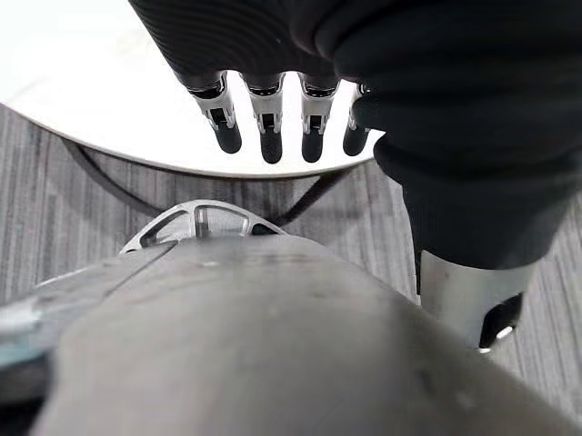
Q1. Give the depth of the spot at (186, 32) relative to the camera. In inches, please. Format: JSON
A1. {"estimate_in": 2.8}

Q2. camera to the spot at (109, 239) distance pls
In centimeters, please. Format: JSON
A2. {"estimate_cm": 70.1}

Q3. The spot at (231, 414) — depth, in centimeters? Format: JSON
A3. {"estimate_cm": 7.8}

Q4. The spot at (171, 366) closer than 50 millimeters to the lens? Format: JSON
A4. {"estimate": false}

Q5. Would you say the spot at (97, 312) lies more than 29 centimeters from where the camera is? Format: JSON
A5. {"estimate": false}

